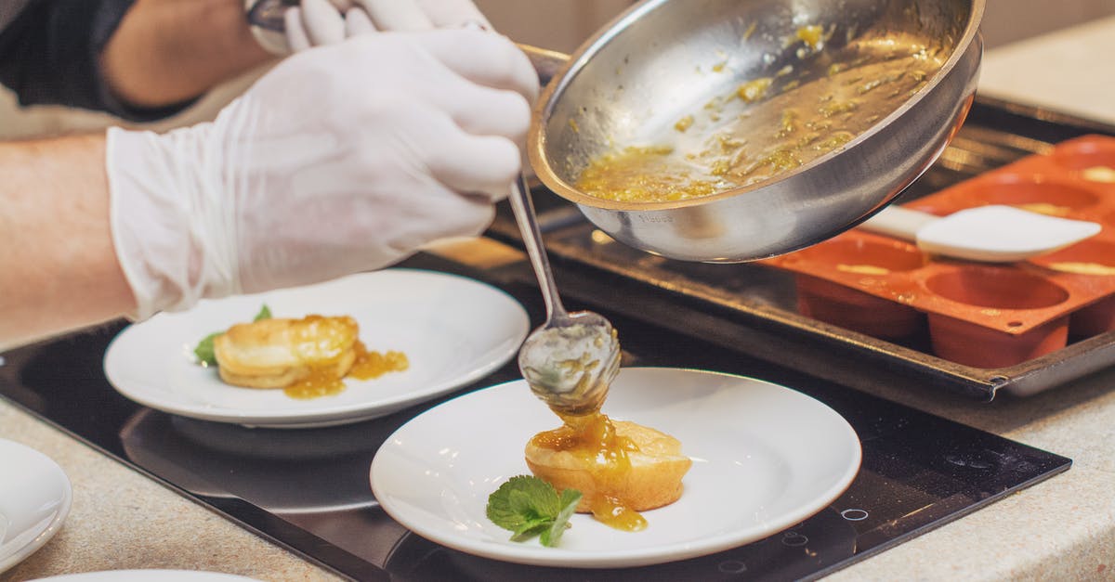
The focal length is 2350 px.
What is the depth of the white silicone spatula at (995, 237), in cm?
125.5
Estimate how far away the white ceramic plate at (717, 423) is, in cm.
109.7
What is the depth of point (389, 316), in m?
1.273
